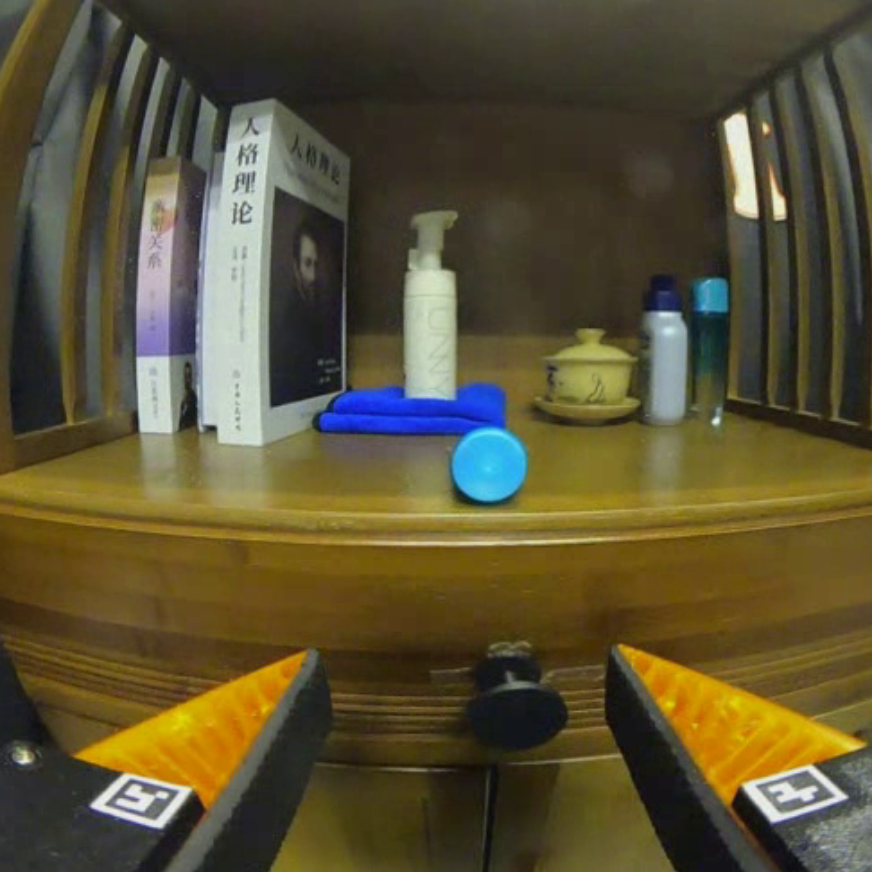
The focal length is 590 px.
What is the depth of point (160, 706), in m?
0.22
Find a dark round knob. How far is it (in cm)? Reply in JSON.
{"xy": [521, 713], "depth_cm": 18.0}
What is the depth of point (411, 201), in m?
0.57
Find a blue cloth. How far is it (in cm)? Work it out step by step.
Location: (368, 411)
Opposite edges: (318, 418), (504, 406)
Apparent span = sqrt((504 - 318)^2 + (418 - 406)^2) = 186 px
Physical span ≈ 13.9 cm
Depth = focal length * physical span / apparent span = 590 * 13.9 / 186 = 44.1 cm
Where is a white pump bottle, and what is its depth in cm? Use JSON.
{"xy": [433, 375], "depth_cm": 47.7}
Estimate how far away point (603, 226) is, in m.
0.58
